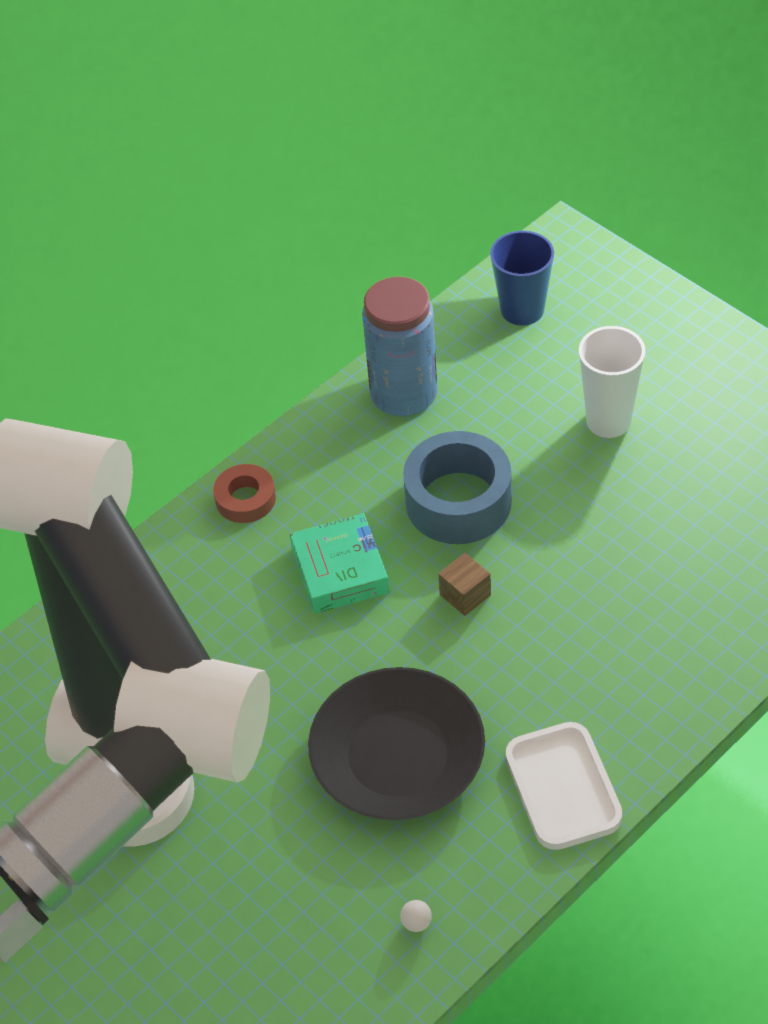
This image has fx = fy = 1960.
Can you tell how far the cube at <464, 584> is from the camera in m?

1.89

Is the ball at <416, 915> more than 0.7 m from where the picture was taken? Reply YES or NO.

YES

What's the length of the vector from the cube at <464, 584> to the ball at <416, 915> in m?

0.35

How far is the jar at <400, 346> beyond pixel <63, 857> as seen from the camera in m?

0.60

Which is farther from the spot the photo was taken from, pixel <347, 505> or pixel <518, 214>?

pixel <518, 214>

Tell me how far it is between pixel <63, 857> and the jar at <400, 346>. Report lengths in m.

0.77

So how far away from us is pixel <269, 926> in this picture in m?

1.72

